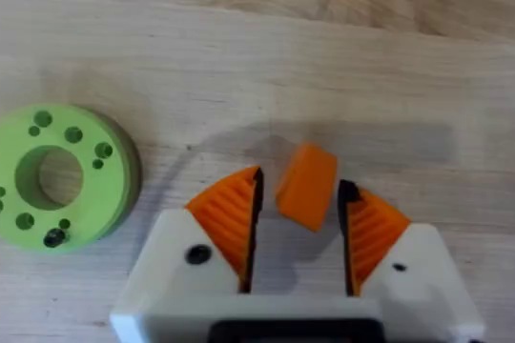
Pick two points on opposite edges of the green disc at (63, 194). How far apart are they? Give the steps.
True size ≈ 8.5 cm
Edges: (63, 105), (63, 251)
Size in pixels = 251 - 105 = 146 px
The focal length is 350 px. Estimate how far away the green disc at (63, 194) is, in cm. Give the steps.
Distance = focal length * true size / size in pixels = 350 * 8.5 / 146 = 20.4 cm
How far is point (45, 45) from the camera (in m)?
0.220
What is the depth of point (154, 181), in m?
0.227
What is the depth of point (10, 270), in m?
0.219
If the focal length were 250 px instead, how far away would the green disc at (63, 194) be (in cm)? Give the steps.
Distance = focal length * true size / size in pixels = 250 * 8.5 / 146 = 14.6 cm
